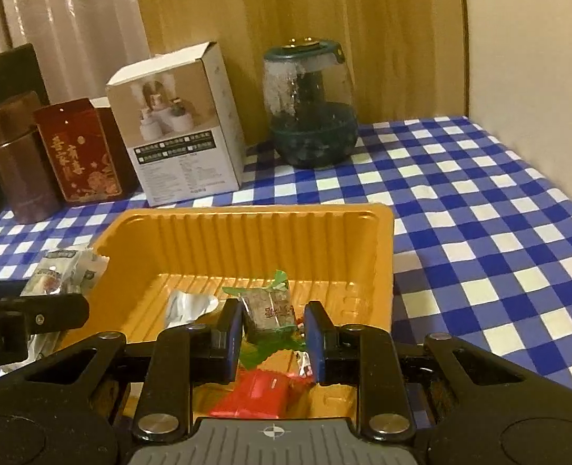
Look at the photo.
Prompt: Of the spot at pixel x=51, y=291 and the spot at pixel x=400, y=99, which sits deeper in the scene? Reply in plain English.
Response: That's the spot at pixel x=400, y=99.

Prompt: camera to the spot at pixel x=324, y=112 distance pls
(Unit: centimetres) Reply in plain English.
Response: About 48.2cm.

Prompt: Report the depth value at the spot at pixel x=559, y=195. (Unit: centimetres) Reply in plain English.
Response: Roughly 38.4cm.

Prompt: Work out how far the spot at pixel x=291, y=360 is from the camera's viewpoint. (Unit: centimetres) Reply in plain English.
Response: Roughly 28.7cm.

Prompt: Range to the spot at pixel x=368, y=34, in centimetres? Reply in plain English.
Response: Estimated at 54.0cm.

